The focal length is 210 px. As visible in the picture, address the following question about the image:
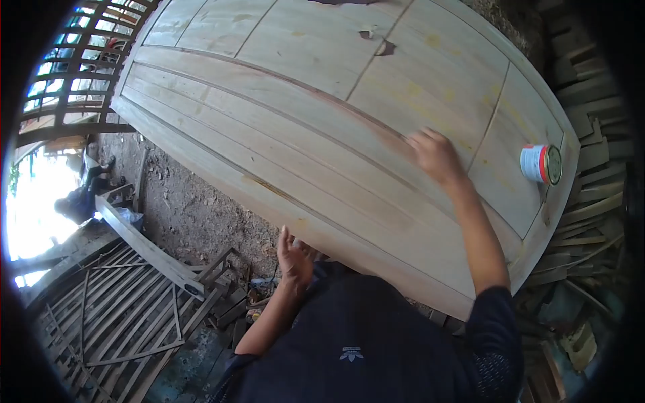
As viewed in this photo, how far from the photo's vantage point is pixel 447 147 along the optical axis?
0.34 meters

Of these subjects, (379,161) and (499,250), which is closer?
(499,250)

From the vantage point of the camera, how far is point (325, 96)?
42.4 cm

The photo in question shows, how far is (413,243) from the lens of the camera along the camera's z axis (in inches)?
18.79

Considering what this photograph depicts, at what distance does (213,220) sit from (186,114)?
4.004 ft

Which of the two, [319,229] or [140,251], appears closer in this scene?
[319,229]

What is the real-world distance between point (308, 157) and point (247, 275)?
1.46 metres

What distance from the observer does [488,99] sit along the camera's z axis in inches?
14.09

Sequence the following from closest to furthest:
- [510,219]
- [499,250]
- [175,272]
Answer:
[499,250], [510,219], [175,272]

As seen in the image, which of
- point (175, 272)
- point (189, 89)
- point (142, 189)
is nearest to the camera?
point (189, 89)

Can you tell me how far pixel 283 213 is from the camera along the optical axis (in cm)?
49.6

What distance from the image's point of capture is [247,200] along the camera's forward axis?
502 millimetres

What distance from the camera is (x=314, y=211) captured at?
485 millimetres

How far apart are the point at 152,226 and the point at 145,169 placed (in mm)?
621

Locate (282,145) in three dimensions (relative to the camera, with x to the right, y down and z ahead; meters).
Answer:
(-0.101, -0.146, 0.463)

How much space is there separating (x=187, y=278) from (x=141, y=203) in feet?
4.21

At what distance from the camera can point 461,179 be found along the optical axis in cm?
33.4

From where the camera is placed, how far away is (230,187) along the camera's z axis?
500 mm

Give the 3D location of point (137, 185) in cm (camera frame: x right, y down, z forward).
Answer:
(-202.0, -24.3, 150.3)

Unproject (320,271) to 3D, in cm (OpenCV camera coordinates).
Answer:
(-1.4, 17.2, 54.1)

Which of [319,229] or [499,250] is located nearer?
[499,250]

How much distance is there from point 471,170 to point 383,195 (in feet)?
0.78

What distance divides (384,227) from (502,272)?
0.972 feet
